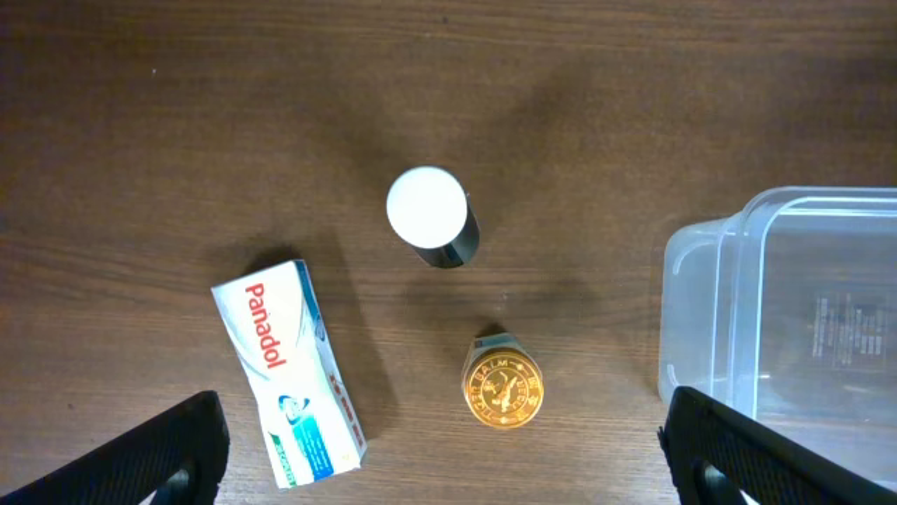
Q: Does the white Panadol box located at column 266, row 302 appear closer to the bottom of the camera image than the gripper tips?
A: no
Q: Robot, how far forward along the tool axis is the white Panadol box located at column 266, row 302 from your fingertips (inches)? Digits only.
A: 6
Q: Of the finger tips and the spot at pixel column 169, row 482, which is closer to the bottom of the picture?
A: the spot at pixel column 169, row 482
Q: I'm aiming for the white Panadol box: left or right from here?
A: left
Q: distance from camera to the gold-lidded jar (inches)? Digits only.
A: 9
